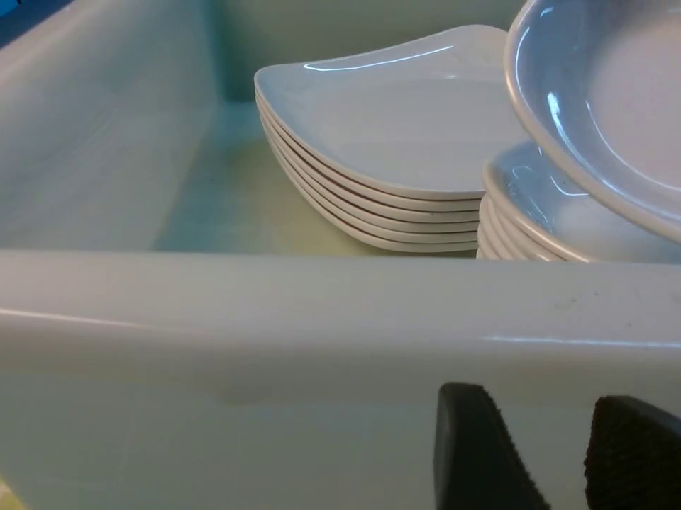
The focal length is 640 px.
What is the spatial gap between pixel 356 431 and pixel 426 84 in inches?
15.07

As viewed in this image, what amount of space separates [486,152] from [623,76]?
16.4 centimetres

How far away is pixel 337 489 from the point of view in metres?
0.190

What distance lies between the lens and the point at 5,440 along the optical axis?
187 mm

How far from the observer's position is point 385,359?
4.88 inches

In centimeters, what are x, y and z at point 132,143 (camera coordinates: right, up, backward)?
(-12.6, 6.8, -38.3)

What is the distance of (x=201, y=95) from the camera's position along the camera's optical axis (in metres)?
0.528

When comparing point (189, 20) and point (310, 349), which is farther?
point (189, 20)

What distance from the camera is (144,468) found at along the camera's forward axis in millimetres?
186

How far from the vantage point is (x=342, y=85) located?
50.4cm

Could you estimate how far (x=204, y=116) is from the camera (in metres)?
0.535

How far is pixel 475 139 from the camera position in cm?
42.5

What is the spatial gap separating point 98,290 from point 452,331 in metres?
0.072

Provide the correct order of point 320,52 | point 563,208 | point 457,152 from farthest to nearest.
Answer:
point 320,52 → point 457,152 → point 563,208

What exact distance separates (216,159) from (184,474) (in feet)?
1.162

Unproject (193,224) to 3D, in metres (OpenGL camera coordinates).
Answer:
(-0.098, 0.020, -0.421)

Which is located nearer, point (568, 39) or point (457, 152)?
point (568, 39)

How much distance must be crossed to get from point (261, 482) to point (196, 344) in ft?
0.250

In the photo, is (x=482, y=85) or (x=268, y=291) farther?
(x=482, y=85)

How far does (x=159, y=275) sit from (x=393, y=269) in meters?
0.049

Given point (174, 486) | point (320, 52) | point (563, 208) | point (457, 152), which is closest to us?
point (174, 486)

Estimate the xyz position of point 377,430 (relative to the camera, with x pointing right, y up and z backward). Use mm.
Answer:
(10, -47, -171)

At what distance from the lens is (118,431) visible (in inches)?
6.87
